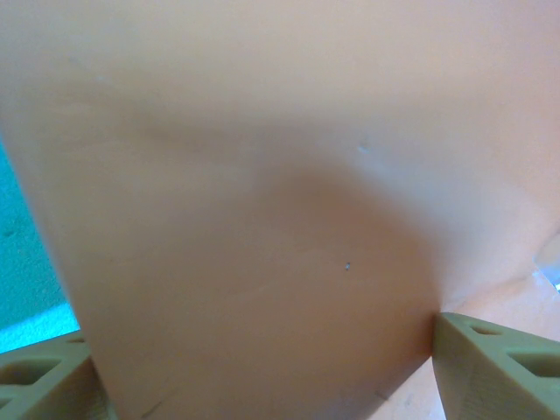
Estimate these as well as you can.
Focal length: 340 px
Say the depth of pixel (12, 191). About 8.9 cm.
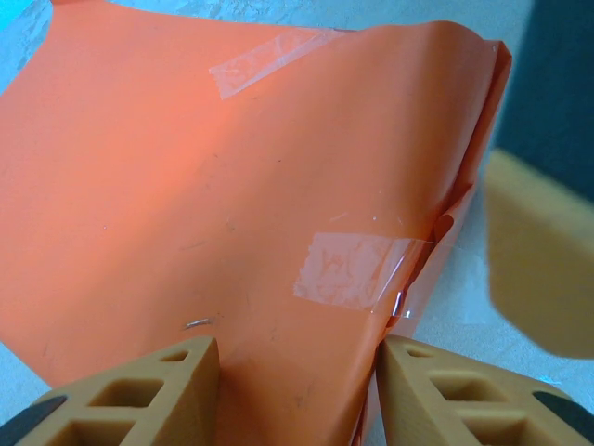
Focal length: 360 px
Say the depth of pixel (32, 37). About 36.8 cm.
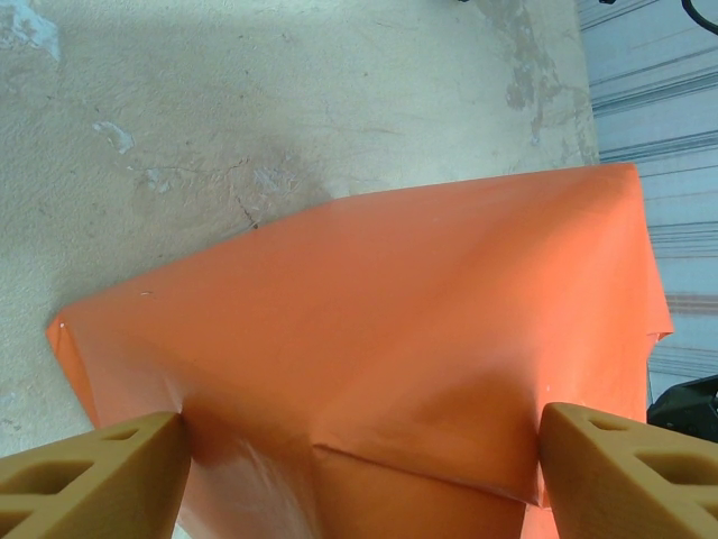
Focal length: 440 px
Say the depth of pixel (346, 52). About 26.0 cm.
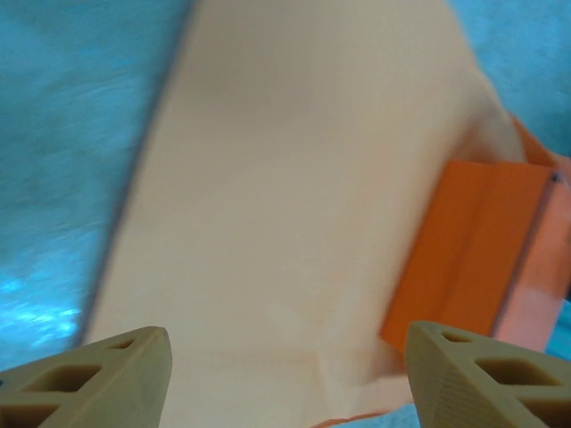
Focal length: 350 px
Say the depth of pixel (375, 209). About 22.2 cm.
